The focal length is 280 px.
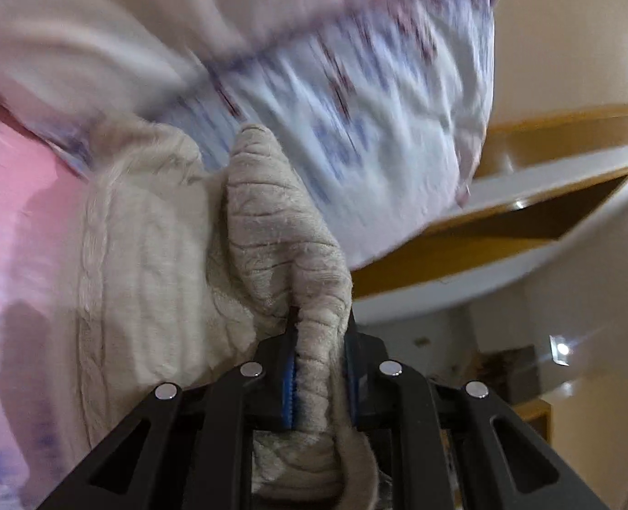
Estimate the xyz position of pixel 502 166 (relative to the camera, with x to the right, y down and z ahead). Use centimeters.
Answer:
(39.2, -18.1, 46.9)

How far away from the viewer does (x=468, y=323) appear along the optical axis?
343.8cm

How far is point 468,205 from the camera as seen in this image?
25.45 inches

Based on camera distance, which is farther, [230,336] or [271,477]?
[230,336]

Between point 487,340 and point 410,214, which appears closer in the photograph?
point 410,214

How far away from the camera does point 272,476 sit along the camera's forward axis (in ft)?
0.235

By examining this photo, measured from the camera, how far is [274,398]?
6.9cm

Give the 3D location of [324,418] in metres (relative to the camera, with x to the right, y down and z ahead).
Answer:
(0.003, 0.050, 0.076)

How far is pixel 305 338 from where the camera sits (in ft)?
0.292

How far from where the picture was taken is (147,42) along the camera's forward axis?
0.095m

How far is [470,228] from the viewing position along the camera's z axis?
1.593m

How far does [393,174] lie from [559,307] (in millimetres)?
3482

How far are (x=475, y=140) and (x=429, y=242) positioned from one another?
1.486 metres

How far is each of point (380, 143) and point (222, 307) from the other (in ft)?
0.608

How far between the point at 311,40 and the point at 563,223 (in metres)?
2.040

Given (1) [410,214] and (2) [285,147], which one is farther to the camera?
(1) [410,214]

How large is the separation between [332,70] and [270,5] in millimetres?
68

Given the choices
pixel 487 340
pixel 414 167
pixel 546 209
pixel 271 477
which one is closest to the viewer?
pixel 271 477

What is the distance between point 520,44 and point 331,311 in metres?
0.398

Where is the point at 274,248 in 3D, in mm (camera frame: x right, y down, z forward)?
(-15, -2, 104)

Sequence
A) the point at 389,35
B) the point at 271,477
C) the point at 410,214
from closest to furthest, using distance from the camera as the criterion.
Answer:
the point at 271,477 → the point at 389,35 → the point at 410,214

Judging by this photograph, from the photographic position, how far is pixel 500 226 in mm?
1534

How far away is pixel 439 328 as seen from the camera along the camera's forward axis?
3620 millimetres
